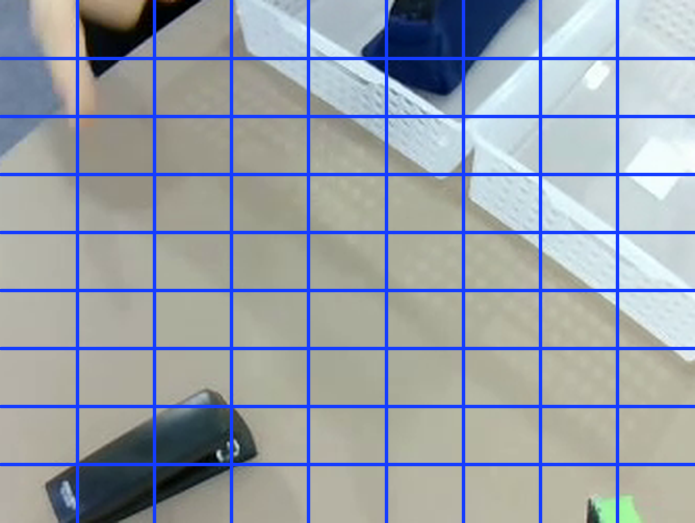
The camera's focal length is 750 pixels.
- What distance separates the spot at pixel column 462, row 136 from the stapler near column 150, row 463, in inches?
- I'd say 10.8 inches.
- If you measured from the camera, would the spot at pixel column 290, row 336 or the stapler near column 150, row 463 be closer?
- The stapler near column 150, row 463, I think.
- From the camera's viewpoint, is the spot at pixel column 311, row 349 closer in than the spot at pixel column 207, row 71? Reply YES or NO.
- YES
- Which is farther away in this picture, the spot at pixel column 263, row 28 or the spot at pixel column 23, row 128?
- The more distant is the spot at pixel column 23, row 128.
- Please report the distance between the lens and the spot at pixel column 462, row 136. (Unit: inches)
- That's 18.8 inches.
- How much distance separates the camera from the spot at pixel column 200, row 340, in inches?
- That's 18.4 inches.
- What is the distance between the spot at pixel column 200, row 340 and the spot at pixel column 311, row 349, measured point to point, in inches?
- I get 2.7 inches.
